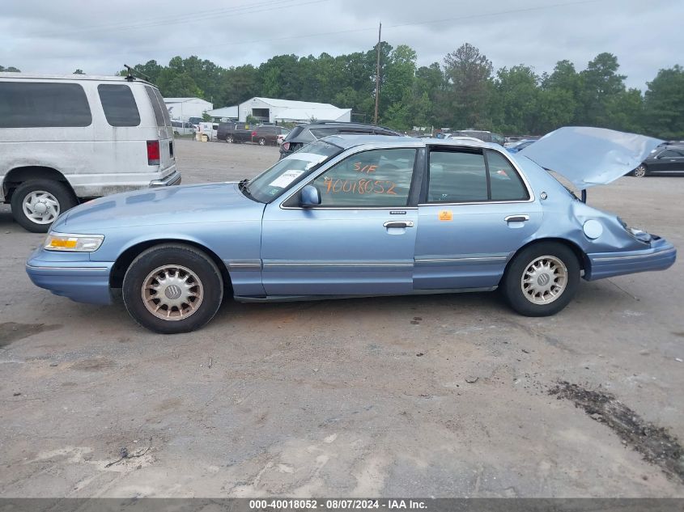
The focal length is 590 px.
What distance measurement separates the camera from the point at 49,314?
514 centimetres

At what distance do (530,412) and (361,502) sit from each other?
54.8 inches

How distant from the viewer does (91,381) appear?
3.93m

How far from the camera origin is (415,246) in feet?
15.9

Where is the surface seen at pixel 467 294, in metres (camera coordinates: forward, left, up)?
(5.92, -1.25, -0.39)

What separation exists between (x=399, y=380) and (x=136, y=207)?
2552mm

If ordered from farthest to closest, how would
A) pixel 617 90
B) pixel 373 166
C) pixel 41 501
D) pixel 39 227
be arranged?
pixel 617 90
pixel 39 227
pixel 373 166
pixel 41 501

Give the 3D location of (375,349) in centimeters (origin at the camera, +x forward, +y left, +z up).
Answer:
(454, -26, -72)

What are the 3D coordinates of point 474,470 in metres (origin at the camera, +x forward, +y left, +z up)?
(3.07, -0.69, -1.11)

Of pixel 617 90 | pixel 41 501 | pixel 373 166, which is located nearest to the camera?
pixel 41 501

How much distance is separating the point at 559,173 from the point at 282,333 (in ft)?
9.73

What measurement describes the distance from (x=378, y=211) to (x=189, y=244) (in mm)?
1516

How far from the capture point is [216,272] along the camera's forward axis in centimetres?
460

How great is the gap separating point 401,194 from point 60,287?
276 centimetres

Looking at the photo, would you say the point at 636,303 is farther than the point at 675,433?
Yes

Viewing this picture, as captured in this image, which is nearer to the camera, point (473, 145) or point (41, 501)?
point (41, 501)

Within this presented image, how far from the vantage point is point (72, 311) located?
17.1ft

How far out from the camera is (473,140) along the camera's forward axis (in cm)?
545

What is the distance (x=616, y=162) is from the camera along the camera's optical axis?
17.4ft

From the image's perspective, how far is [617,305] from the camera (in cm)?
577

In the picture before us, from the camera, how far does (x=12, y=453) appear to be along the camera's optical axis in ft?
10.2

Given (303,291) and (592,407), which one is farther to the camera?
(303,291)

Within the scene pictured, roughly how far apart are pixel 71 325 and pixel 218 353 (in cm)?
142
